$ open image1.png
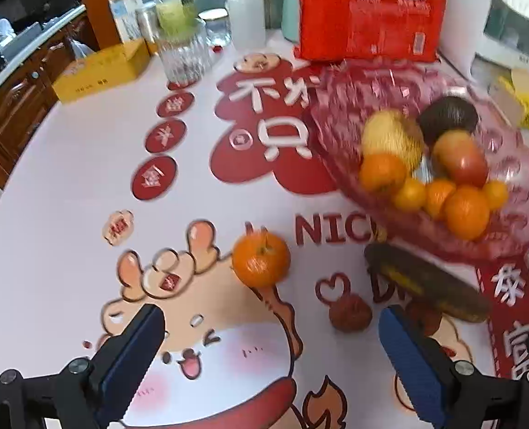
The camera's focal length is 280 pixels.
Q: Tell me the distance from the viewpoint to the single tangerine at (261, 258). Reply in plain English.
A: The single tangerine at (261, 258) has a depth from the camera of 19.9 cm.
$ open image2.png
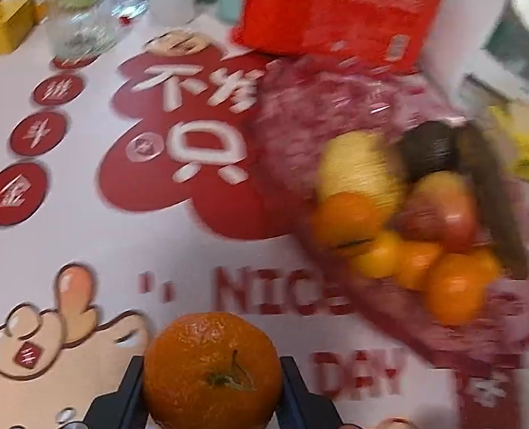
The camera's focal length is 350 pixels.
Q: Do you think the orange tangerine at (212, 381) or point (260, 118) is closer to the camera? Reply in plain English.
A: Of the orange tangerine at (212, 381) and point (260, 118), the lower depth value goes to the orange tangerine at (212, 381).
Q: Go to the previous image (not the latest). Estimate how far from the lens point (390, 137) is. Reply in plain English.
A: Point (390, 137) is at a depth of 22.0 cm.
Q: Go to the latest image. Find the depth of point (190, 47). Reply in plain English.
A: Point (190, 47) lies at roughly 37.6 cm from the camera.
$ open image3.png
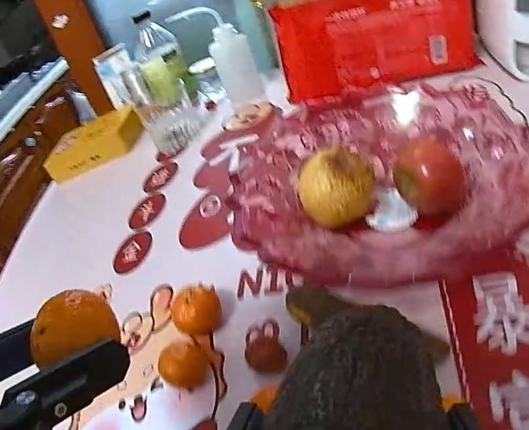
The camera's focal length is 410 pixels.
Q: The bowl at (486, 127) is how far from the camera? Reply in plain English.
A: The distance between the lens and the bowl at (486, 127) is 34.7 cm.
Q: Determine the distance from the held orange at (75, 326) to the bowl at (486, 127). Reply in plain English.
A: The held orange at (75, 326) and the bowl at (486, 127) sit about 37.3 cm from each other.
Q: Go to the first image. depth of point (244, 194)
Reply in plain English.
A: The camera is separated from point (244, 194) by 27.2 cm.
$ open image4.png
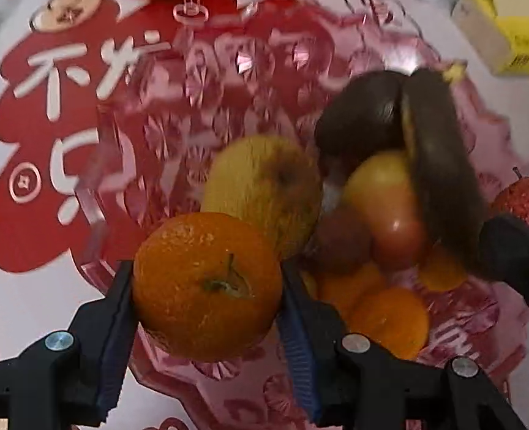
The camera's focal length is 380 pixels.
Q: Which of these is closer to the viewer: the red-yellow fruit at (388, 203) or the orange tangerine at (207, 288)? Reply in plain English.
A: In the comparison between the red-yellow fruit at (388, 203) and the orange tangerine at (207, 288), the closer to the camera is the orange tangerine.
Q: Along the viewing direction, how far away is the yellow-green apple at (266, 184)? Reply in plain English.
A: The camera is separated from the yellow-green apple at (266, 184) by 17.4 cm.
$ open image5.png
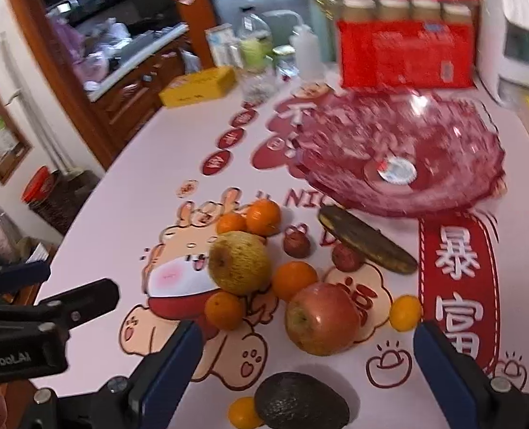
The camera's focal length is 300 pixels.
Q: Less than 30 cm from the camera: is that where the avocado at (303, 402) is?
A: yes
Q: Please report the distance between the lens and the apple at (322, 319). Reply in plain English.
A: Relative to the camera, the apple at (322, 319) sits at a depth of 22.9 cm.
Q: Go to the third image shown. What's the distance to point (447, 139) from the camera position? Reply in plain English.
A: The photo places point (447, 139) at a depth of 38.5 cm.
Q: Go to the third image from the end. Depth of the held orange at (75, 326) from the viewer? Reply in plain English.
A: The distance from the camera to the held orange at (75, 326) is 13.7 cm.
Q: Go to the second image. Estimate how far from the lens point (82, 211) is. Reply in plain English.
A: Point (82, 211) has a depth from the camera of 21.2 cm.
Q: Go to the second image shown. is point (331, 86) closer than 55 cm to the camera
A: yes
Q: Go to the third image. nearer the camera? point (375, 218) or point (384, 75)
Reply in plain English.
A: Between point (375, 218) and point (384, 75), the one more in the foreground is point (375, 218).
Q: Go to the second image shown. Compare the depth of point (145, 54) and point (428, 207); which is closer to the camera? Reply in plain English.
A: When point (145, 54) and point (428, 207) are compared by distance to the camera, the closer is point (428, 207).
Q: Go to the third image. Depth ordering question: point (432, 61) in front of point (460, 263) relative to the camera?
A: no
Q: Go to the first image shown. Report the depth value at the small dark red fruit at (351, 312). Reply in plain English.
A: In camera coordinates, the small dark red fruit at (351, 312) has a depth of 18.2 cm.
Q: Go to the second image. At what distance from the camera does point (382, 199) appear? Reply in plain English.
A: Relative to the camera, point (382, 199) sits at a depth of 20.9 cm.
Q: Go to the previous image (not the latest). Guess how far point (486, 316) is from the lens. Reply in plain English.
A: Measured from the camera, point (486, 316) is 18.8 cm away.
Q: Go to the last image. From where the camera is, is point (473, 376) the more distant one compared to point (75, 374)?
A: no
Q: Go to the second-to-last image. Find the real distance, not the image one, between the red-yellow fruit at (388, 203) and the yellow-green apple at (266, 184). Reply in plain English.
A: In the real scene, the red-yellow fruit at (388, 203) and the yellow-green apple at (266, 184) are separated by 6.8 cm, point to point.
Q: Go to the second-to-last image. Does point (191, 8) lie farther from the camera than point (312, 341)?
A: yes
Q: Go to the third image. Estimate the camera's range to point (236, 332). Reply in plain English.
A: Point (236, 332) is at a depth of 33.3 cm.
